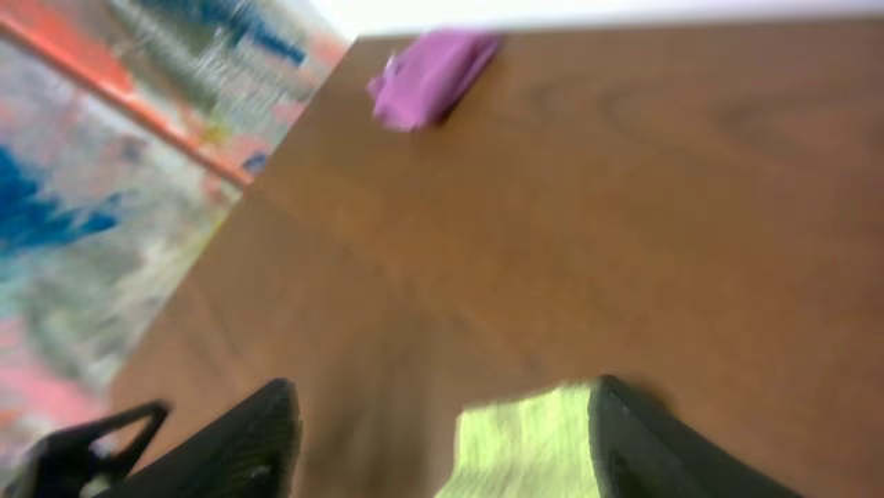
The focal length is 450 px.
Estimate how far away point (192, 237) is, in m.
1.06
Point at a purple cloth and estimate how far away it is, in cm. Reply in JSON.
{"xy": [431, 74], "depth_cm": 55.3}
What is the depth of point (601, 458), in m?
0.09
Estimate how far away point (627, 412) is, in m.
0.08
